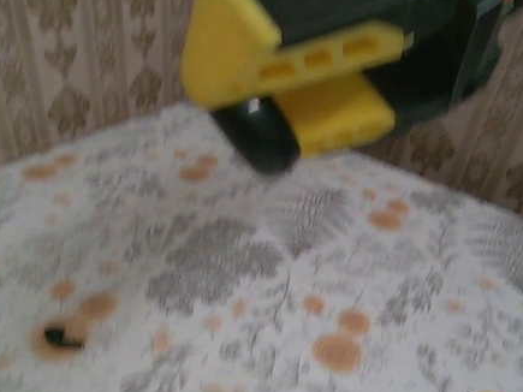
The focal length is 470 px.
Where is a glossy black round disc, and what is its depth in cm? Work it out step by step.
Pixel: (259, 135)
Edge pixels: (235, 150), (283, 115)
Size in the image = sqrt((283 - 235)**2 + (150 - 115)**2) = 59 px
Actual size ~ 1.9 cm
Distance from the camera = focal length * actual size / size in the image = 470 * 1.9 / 59 = 15.1 cm
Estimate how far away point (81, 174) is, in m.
0.56
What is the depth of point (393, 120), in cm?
18.1
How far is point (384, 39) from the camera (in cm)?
12.3
